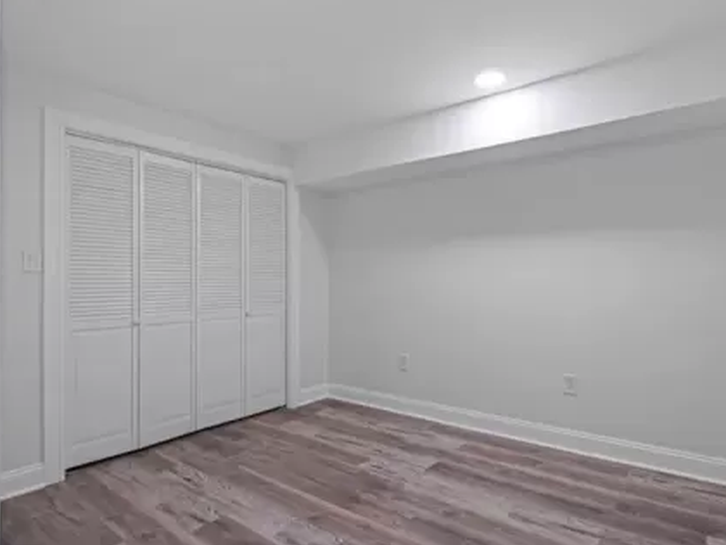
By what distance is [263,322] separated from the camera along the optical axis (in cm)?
377

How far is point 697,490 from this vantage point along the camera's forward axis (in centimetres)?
220

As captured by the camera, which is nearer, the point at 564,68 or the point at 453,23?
the point at 453,23

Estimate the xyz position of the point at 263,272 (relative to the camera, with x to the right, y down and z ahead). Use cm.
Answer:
(-82, 1, 379)

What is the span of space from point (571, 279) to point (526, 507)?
1.50 meters

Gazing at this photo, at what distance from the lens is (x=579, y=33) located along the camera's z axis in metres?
2.07

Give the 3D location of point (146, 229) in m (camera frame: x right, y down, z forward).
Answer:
(-1.42, -0.28, 3.02)

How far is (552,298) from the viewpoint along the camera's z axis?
297 centimetres

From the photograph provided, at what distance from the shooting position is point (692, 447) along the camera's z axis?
242cm

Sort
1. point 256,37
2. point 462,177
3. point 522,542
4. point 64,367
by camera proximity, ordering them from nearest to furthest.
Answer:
point 522,542 → point 256,37 → point 64,367 → point 462,177

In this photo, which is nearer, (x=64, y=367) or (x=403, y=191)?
(x=64, y=367)

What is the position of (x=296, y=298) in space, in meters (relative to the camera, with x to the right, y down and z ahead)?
(-0.57, 0.24, 3.96)

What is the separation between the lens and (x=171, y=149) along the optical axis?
10.2 ft

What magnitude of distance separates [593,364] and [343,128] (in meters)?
2.46

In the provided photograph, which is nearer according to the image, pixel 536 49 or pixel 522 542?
pixel 522 542

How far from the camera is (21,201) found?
249 cm

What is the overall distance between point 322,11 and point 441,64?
0.76m

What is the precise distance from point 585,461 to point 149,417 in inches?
110

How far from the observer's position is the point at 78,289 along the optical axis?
2714 millimetres

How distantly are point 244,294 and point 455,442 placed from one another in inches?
77.5

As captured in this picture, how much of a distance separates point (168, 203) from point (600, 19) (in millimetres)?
2741

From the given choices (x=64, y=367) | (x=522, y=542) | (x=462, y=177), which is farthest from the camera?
(x=462, y=177)

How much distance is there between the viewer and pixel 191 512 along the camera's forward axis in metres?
2.06
